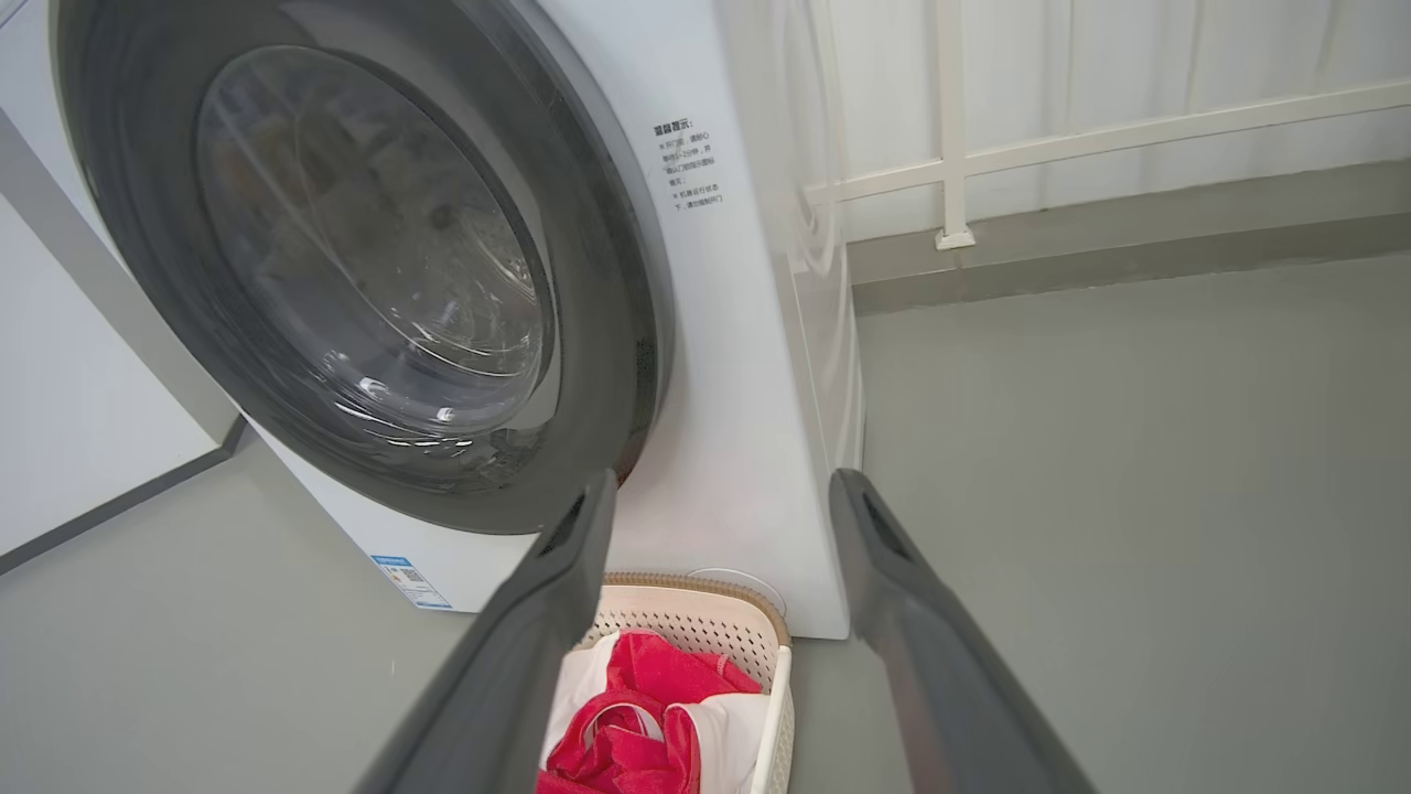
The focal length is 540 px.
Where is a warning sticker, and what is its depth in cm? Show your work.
Location: (684, 141)
Opposite edges: (661, 169), (715, 157)
Apparent size = √((715 − 661)² + (169 − 157)²) = 55 px
Physical size ≈ 3.3 cm
Distance from the camera = focal length × physical size / apparent size = 540 × 3.3 / 55 = 32.4 cm
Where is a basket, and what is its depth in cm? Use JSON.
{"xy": [712, 615], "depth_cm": 54.2}
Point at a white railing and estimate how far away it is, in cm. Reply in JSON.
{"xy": [943, 172], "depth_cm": 114.2}
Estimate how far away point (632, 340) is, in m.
0.36
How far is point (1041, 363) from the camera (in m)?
0.92
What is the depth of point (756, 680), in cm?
55.0
